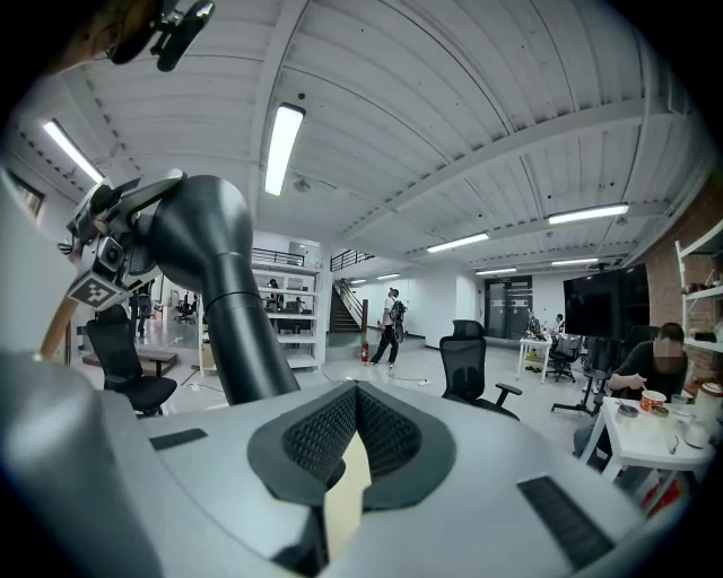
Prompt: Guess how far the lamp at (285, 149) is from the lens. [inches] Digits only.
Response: 46.3

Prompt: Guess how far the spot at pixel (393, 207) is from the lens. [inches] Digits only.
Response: 95.7

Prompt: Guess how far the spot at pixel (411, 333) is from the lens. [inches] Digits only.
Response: 230.4

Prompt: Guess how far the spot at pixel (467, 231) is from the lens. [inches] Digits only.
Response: 126.9

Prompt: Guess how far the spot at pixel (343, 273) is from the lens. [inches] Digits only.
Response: 252.8

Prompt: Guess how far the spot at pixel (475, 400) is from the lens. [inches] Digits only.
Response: 48.6

